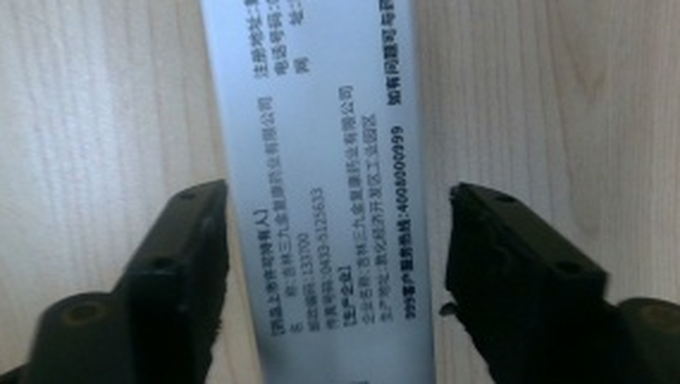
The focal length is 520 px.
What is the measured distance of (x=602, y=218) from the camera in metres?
0.191

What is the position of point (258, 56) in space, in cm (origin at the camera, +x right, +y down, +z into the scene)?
(-1.2, -2.0, 7.6)

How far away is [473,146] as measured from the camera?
0.177 m

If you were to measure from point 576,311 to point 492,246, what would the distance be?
0.018m

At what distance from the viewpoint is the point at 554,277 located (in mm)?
74

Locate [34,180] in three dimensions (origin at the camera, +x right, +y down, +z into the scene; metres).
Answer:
(-0.098, -0.004, 0.157)

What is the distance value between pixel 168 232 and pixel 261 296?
18mm

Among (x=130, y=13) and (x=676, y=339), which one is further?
(x=130, y=13)

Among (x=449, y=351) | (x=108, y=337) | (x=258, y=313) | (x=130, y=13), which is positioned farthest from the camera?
(x=449, y=351)

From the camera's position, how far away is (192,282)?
0.073m

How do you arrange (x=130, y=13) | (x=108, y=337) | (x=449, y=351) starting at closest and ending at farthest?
(x=108, y=337), (x=130, y=13), (x=449, y=351)

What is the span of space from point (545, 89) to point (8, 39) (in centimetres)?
16.8

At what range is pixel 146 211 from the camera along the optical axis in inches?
6.49

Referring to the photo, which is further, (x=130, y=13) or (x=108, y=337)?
(x=130, y=13)

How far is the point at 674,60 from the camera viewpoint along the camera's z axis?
7.09 inches

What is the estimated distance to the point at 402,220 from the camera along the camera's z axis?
0.082m

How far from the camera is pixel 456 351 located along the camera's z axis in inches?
7.72

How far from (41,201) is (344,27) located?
0.428 feet

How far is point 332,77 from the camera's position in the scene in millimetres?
77

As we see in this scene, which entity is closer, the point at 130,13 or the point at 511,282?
the point at 511,282

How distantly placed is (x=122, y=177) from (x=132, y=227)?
0.67 inches

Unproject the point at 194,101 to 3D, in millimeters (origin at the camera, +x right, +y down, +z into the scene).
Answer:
(-46, -28, 159)

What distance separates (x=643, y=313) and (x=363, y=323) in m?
0.039
